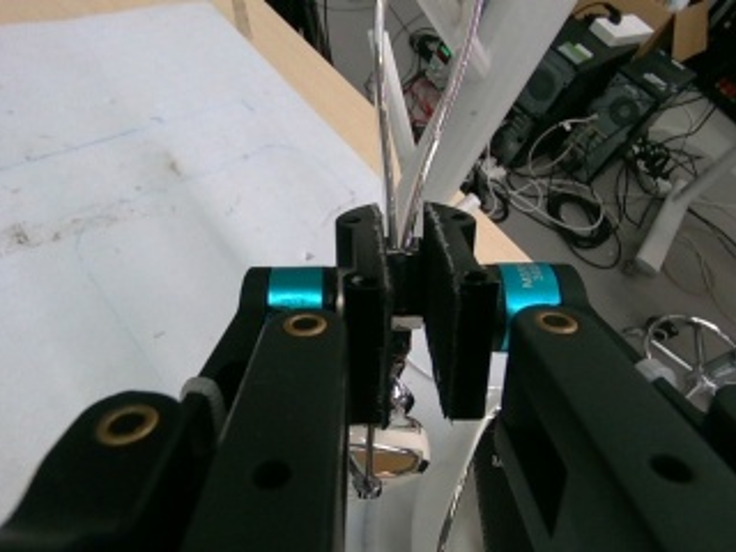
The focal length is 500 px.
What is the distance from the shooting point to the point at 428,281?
109 millimetres

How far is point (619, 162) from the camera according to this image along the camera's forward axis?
67.68 inches

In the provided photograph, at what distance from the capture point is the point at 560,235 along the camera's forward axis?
56.56 inches

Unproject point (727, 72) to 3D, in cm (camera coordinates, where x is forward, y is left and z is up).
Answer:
(213.0, -152.9, 86.6)

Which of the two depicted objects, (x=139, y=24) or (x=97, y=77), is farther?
(x=139, y=24)

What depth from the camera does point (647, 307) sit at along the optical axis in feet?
4.431

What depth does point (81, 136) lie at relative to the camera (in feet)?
1.054

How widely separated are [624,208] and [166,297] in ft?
5.291

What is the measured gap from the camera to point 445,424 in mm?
262

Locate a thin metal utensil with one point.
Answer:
(387, 173)

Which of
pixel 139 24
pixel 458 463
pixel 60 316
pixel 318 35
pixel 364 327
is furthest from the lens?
pixel 318 35

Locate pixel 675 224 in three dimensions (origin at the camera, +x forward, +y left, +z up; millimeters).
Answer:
(1496, -915, 154)

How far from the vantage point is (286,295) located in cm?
9.1

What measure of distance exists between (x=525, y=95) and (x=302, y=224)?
1230 mm

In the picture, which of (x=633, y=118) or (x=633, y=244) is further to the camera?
(x=633, y=244)

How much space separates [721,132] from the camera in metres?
2.068

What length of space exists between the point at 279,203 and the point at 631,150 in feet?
5.541

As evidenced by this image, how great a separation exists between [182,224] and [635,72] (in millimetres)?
1462
